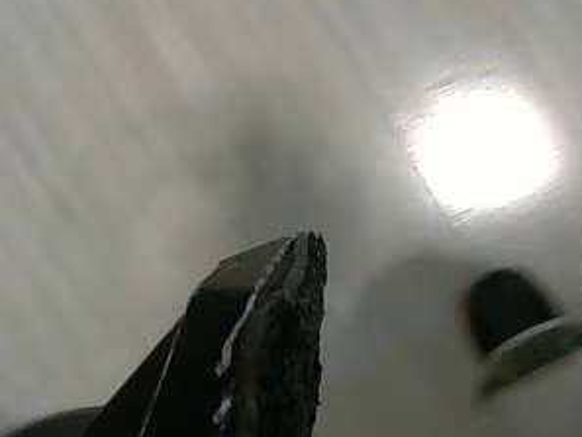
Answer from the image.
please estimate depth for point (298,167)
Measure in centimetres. ~66.3 cm
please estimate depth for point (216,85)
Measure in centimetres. ~66.3 cm
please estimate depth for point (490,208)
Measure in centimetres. ~64.2 cm
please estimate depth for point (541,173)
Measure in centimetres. ~62.9 cm
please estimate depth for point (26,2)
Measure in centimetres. ~66.4 cm
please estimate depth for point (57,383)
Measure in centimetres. ~69.8 cm
